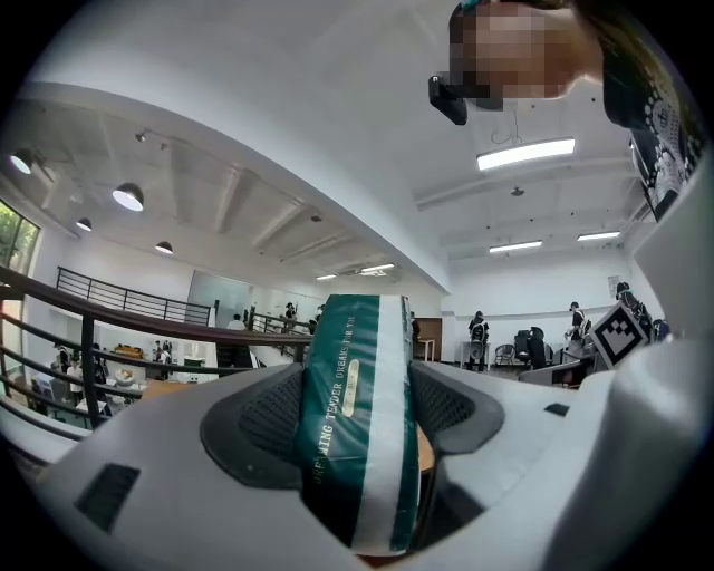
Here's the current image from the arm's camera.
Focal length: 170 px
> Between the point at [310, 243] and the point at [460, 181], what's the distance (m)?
About 4.544 m.
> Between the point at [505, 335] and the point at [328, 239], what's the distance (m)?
About 5.901 m.
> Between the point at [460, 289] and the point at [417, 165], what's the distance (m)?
About 3.896 m.
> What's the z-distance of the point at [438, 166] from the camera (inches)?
About 93.3 in.
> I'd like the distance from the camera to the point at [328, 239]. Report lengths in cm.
About 496.9 cm.
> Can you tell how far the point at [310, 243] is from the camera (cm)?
About 546.7 cm.
